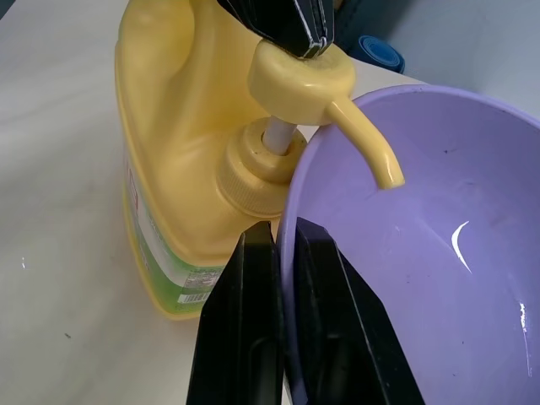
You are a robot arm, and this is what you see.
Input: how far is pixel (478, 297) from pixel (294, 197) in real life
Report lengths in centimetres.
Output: 10.4 centimetres
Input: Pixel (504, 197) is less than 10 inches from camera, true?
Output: yes
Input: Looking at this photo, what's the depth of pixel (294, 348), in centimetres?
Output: 7.0 centimetres
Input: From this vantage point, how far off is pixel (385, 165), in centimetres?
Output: 8.1 centimetres
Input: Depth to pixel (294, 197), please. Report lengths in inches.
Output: 3.3 inches
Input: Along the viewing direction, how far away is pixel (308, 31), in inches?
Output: 3.3 inches
